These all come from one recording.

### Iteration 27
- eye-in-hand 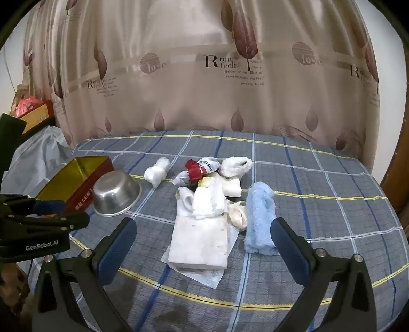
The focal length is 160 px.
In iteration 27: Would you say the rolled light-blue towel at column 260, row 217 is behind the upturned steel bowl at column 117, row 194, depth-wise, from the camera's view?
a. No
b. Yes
a
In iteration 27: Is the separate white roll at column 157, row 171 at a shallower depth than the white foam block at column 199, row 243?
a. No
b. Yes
a

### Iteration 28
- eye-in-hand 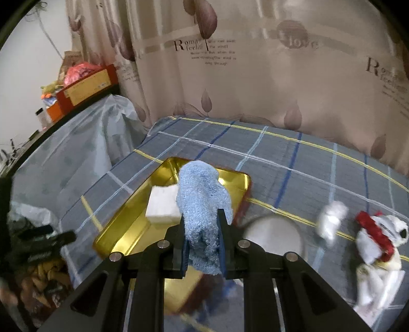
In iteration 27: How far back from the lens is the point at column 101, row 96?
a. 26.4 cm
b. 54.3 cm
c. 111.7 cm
b
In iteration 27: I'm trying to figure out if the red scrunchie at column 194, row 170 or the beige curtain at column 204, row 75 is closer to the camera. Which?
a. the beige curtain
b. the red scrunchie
b

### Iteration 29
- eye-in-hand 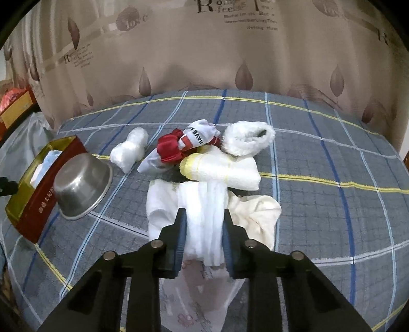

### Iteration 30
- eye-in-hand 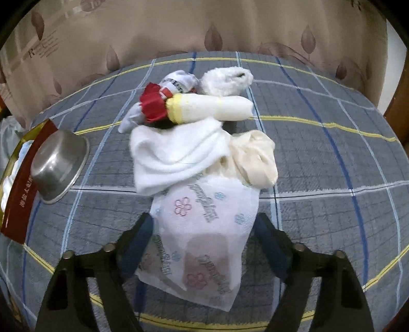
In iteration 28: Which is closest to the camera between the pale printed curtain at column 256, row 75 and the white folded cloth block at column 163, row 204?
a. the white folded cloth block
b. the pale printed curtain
a

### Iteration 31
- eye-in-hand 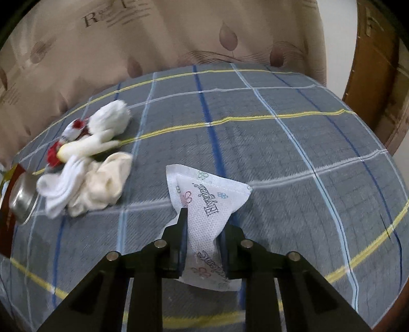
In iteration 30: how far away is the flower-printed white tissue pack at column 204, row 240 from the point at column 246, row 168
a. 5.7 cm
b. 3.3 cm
a
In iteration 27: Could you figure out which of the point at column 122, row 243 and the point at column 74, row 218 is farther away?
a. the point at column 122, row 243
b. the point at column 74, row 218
b

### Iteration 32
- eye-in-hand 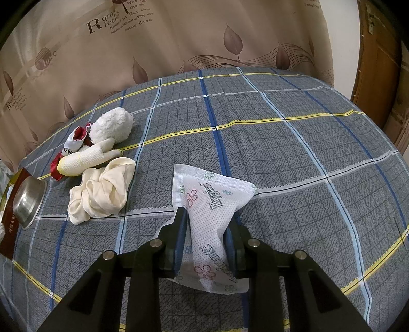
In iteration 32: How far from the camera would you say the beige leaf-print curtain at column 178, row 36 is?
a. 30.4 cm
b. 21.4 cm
a
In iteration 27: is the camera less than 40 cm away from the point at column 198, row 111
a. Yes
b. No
b
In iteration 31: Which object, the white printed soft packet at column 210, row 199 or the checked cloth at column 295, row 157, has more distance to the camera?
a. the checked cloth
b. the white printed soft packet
a
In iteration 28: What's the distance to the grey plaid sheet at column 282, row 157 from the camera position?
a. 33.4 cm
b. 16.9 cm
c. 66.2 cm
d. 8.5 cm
a
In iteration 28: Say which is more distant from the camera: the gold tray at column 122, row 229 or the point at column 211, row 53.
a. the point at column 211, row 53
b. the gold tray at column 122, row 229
a
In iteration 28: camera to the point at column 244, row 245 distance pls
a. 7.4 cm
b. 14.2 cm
a
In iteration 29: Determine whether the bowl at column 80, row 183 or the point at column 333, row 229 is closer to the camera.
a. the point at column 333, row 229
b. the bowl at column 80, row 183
a
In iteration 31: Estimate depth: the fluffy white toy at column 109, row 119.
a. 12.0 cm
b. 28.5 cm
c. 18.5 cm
c
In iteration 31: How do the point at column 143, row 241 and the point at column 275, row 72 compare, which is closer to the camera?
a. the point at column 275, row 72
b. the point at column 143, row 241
b
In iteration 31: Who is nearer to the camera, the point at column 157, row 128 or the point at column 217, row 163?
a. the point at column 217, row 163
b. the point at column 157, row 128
a
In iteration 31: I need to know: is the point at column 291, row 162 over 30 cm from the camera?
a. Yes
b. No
b
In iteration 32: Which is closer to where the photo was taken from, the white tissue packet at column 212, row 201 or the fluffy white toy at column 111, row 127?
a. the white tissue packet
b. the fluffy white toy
a
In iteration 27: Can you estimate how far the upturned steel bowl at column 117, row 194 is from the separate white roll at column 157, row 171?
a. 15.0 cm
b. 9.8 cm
b
